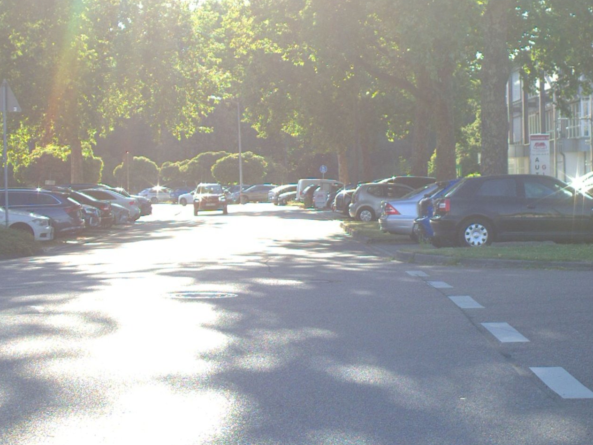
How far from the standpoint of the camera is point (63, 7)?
4366 cm

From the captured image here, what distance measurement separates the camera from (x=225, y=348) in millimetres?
13540

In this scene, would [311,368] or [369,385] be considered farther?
[311,368]

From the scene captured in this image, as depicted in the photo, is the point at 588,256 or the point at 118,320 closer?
the point at 118,320

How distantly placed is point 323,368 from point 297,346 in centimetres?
131

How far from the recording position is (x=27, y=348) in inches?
534

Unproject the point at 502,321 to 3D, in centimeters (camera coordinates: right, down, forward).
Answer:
(204, 97, 1593)

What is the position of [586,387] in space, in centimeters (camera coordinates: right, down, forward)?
(207, 117, 1144)

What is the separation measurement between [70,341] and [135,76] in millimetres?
65576

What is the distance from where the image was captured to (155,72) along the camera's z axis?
79.7m

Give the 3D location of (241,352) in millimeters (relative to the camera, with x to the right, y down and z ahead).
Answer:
(-452, 1063, 13296)

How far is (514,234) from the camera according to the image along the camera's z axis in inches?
1152

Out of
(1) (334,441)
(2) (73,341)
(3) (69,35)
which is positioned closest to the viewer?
(1) (334,441)

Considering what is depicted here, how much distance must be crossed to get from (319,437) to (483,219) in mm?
19984

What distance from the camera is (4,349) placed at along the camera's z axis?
1358 centimetres

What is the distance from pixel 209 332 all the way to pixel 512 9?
2932 cm

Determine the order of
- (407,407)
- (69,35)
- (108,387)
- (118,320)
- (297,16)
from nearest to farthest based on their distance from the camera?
1. (407,407)
2. (108,387)
3. (118,320)
4. (69,35)
5. (297,16)

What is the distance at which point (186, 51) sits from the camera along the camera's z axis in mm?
79610

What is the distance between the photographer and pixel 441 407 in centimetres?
1062

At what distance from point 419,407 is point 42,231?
31951 millimetres

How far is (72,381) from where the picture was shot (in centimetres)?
1162

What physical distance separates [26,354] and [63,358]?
44 centimetres
